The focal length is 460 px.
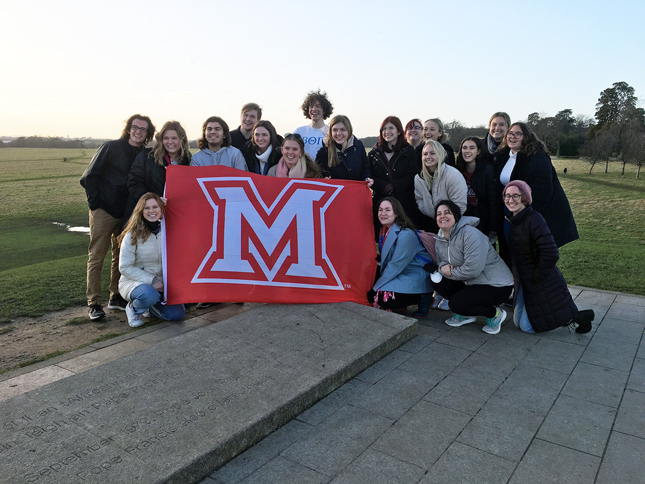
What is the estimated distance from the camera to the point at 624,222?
1515 centimetres

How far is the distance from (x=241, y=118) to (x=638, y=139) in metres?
40.4

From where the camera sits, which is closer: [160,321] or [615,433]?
[615,433]

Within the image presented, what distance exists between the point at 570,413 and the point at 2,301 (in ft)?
22.3

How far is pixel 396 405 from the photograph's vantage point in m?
3.55

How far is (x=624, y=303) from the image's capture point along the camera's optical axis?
20.6 feet

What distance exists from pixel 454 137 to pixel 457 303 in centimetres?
1070

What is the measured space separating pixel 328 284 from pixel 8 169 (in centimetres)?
3937

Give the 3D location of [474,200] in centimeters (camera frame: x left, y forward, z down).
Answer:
(-190, 579, -52)

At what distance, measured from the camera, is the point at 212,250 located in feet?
17.6

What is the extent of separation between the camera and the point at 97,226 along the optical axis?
573 centimetres

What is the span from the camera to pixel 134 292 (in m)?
5.25

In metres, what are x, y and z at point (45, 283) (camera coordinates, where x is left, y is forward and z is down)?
(4.25, 7.13, 0.63)

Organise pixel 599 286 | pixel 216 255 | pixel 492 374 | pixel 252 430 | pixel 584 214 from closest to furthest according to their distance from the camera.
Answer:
1. pixel 252 430
2. pixel 492 374
3. pixel 216 255
4. pixel 599 286
5. pixel 584 214

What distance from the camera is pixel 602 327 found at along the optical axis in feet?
17.5

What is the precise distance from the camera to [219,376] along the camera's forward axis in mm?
3621

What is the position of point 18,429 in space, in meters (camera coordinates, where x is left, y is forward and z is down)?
(1.90, 2.90, 1.17)

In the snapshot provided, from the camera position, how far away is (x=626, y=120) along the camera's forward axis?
175 feet

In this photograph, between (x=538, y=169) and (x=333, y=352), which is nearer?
(x=333, y=352)

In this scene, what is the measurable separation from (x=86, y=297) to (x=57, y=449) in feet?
13.1

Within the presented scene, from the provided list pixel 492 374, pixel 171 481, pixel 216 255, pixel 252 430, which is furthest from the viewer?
pixel 216 255

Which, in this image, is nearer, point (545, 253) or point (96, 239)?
point (545, 253)

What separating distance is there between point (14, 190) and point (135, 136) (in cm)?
2058
